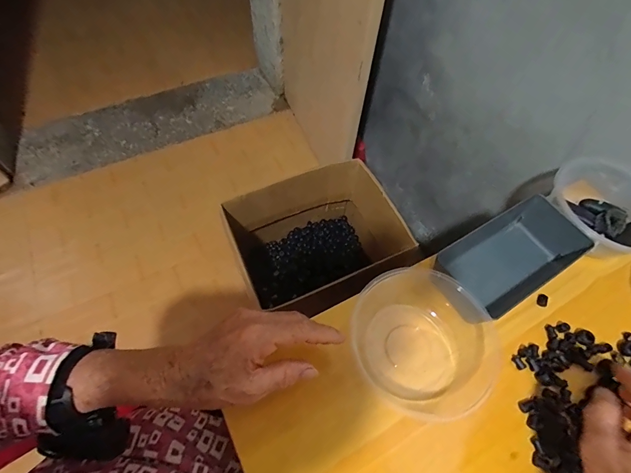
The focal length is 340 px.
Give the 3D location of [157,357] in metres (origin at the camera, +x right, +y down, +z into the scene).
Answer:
(-0.131, 0.100, 0.281)

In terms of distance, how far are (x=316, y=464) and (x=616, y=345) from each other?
0.365 m

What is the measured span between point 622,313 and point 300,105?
1.129 metres

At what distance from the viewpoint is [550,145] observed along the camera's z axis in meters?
0.565

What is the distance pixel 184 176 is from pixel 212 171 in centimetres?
9.3

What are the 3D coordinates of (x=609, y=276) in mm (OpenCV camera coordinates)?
(384, 53, 441)

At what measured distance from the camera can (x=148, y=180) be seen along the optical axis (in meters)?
1.061

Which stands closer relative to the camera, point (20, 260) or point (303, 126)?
point (20, 260)

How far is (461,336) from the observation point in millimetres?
386

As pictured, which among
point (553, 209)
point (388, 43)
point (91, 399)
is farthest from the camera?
point (388, 43)

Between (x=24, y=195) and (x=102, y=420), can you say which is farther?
(x=24, y=195)

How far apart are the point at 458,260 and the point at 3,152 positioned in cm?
127.1

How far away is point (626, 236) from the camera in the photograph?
452mm

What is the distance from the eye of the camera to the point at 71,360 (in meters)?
0.284

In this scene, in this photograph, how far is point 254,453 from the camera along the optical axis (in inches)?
12.43

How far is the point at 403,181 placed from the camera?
38.77 inches

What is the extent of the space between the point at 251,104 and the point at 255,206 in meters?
0.763

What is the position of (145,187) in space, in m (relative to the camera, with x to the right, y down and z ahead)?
(-0.531, -0.152, 1.057)

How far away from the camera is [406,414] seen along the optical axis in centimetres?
34.3

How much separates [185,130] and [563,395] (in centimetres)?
130.2

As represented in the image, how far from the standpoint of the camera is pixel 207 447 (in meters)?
0.372

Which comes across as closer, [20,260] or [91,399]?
[91,399]

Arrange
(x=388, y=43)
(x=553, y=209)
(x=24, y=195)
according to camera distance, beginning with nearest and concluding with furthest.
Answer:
1. (x=553, y=209)
2. (x=388, y=43)
3. (x=24, y=195)
